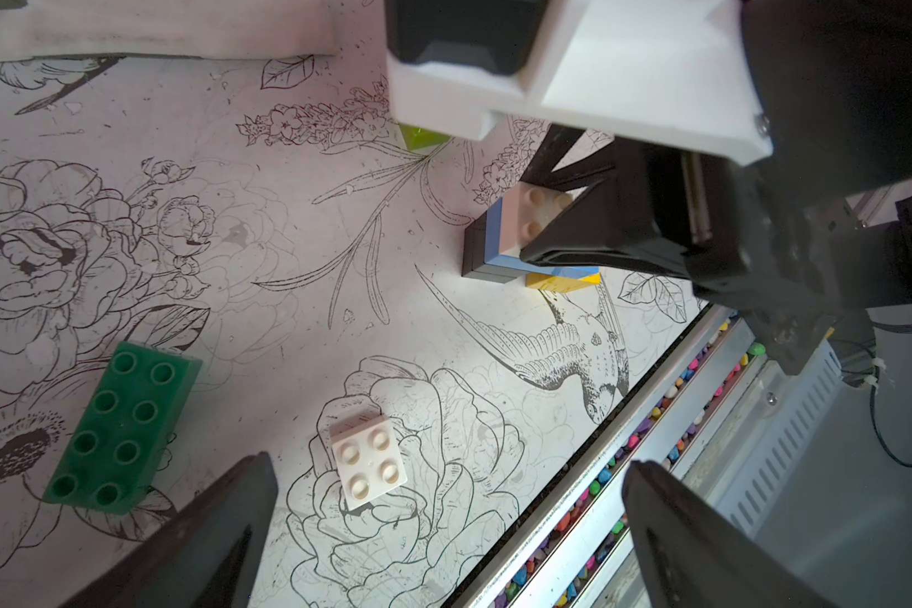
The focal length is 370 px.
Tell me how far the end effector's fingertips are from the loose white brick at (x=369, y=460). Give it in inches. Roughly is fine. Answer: about 4 inches
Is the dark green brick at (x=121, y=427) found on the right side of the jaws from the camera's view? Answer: no
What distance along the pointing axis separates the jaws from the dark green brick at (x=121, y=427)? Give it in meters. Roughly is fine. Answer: about 0.05 meters
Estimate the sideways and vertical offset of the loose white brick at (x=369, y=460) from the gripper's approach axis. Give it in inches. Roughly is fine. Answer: 2 inches to the left / 3 inches down
